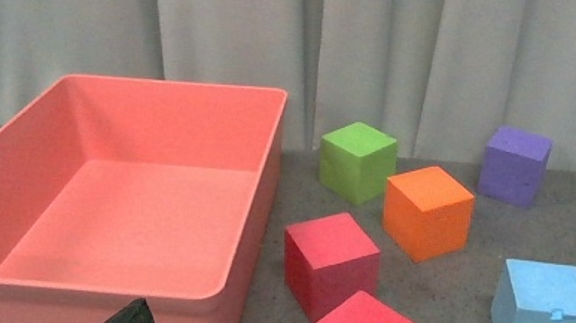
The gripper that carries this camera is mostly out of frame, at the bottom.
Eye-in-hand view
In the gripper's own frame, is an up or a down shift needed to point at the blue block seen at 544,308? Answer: Go down.
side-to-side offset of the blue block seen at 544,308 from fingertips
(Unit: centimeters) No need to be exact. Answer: About 14 centimeters to the right.
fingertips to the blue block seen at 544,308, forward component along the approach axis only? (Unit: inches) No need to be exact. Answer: About 10 inches.
